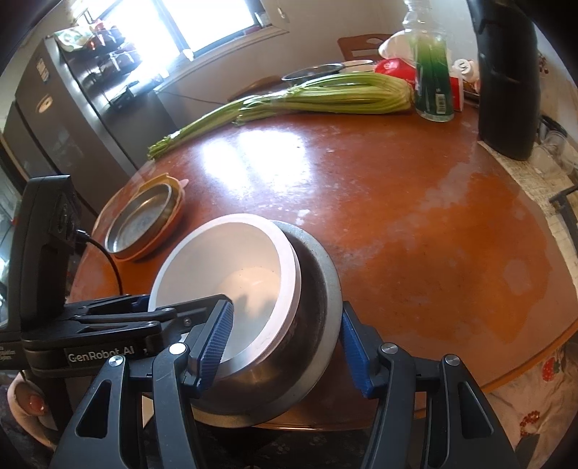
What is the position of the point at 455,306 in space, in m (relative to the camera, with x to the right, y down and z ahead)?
(0.121, 0.042, 0.120)

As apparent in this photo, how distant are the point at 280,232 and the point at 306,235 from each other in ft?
0.071

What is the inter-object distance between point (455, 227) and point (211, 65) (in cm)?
148.4

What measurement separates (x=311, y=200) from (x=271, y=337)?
0.168 meters

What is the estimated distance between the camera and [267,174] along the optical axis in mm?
291

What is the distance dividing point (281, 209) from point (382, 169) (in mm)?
124

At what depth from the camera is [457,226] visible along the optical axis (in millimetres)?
153

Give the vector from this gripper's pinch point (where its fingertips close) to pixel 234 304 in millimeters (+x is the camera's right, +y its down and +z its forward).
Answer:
(-39, 7, 30)

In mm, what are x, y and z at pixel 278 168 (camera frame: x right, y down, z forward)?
(-9, -108, 293)

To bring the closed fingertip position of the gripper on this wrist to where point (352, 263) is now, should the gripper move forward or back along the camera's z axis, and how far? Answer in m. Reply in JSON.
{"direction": "forward", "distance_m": 0.043}

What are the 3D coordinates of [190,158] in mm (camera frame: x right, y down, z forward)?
(-221, -204, 457)

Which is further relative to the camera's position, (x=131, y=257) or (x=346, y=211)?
(x=131, y=257)

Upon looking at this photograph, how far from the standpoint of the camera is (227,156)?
38.3cm

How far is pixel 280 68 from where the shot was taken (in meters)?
1.018

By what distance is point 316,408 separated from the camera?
0.116m

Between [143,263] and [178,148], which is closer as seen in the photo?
[143,263]

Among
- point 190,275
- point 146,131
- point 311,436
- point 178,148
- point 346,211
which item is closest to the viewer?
point 311,436

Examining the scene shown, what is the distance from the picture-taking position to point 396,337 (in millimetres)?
127

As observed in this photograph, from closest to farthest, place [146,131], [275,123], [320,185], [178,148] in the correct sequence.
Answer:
[320,185] < [275,123] < [178,148] < [146,131]

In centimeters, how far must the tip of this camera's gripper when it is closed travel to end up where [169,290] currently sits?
8.8

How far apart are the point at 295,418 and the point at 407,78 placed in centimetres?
49.2

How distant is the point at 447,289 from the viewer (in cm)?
12.9

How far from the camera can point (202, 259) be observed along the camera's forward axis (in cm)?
16.2

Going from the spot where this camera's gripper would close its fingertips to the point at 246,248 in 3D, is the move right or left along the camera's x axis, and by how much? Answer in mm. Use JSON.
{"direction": "left", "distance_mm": 29}

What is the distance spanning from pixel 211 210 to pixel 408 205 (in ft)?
0.784

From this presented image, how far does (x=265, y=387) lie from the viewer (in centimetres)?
9.5

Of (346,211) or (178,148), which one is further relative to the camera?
(178,148)
